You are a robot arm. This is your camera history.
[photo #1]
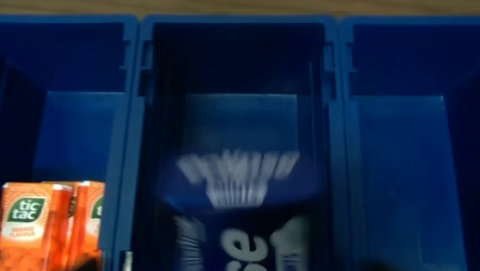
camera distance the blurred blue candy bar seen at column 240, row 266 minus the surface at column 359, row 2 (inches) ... -4
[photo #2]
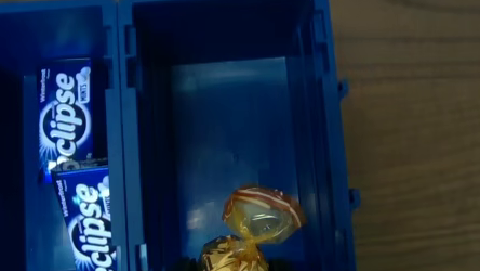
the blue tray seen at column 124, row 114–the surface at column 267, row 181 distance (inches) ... 4
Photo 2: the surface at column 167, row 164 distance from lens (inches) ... 8
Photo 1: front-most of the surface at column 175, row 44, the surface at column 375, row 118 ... surface at column 175, row 44
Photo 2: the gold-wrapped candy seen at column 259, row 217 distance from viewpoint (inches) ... 3
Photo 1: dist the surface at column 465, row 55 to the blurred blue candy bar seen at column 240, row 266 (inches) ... 7
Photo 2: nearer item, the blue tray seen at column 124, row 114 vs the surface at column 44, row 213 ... blue tray seen at column 124, row 114
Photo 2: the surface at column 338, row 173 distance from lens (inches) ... 6
